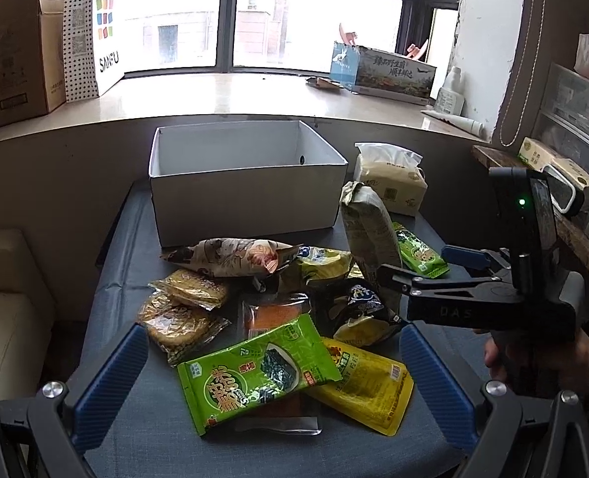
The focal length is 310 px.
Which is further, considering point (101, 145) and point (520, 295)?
point (101, 145)

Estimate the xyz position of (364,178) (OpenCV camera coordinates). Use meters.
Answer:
(0.130, -0.112, 0.549)

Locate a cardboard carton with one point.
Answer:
(19, 50)

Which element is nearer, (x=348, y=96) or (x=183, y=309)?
(x=183, y=309)

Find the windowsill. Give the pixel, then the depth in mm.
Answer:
(233, 95), 685 mm

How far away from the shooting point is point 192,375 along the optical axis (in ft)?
0.885

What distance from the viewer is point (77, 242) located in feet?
2.112

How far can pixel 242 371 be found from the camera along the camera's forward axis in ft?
0.895

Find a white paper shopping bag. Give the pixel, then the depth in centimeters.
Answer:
[109,26], 64.8 centimeters

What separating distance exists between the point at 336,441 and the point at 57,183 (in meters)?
0.725

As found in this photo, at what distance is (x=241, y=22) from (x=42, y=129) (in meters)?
0.778

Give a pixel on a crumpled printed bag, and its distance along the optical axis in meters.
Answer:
(233,256), 0.340 meters

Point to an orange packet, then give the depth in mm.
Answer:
[277,316], 325 mm

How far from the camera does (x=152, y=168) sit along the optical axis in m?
0.394

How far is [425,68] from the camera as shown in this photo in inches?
33.73

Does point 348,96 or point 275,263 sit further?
point 348,96

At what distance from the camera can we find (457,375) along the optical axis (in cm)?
7.7

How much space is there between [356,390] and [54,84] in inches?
37.00

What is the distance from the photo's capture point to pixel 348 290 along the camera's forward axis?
356 millimetres

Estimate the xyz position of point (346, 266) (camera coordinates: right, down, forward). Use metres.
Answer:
(0.065, 0.034, 0.372)

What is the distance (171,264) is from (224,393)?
0.711 ft

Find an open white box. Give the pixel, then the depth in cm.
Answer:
[248,189], 41.9 cm

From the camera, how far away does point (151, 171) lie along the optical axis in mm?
375
